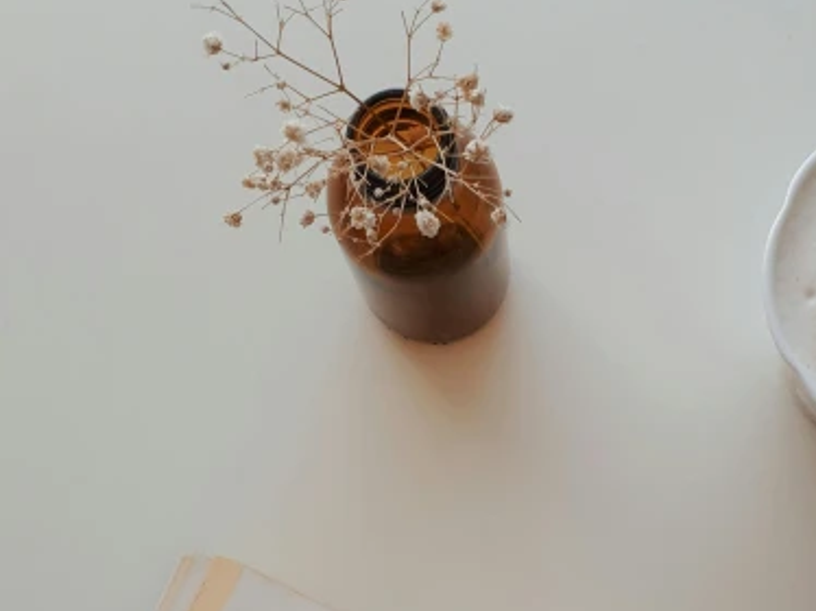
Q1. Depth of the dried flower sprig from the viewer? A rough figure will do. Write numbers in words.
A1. Sixty-two centimetres

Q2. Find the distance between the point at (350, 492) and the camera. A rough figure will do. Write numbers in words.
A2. Sixty-three centimetres

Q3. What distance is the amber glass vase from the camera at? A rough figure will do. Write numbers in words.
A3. Fifty-seven centimetres

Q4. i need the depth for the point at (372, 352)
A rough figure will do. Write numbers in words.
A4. Sixty-three centimetres

